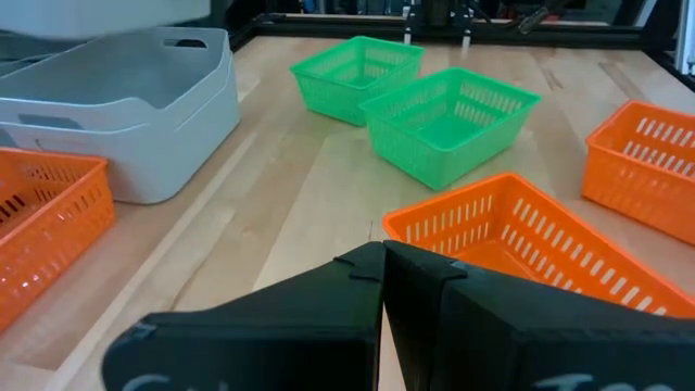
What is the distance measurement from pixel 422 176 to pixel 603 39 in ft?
1.717

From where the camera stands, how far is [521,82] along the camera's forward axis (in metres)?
0.541

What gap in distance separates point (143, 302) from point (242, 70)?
1.532ft

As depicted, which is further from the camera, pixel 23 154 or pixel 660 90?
pixel 660 90

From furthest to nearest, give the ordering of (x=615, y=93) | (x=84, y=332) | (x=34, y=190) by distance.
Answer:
1. (x=615, y=93)
2. (x=34, y=190)
3. (x=84, y=332)

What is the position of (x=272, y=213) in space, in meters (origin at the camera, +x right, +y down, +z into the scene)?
(-0.074, 0.014, 0.333)

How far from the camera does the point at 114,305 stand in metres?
0.259

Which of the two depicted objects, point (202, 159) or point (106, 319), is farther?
point (202, 159)

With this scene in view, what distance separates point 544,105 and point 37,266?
1.879ft

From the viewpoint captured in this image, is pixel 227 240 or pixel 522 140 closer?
pixel 227 240

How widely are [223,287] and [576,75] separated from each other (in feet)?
1.980

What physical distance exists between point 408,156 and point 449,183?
4.8cm

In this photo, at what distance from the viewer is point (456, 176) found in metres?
0.357

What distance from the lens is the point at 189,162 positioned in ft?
1.184

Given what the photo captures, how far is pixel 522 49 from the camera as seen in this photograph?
26.02 inches

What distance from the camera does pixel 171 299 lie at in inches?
10.34

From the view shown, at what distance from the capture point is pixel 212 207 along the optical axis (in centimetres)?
33.9

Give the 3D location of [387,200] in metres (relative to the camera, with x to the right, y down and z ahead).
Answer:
(0.036, 0.002, 0.344)

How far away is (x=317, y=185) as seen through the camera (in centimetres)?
36.2

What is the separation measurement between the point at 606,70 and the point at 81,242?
0.743m

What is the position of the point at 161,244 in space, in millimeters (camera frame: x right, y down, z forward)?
(-164, 40, 304)

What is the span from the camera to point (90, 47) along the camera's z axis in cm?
38.7

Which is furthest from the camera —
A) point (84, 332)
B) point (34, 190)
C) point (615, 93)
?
point (615, 93)
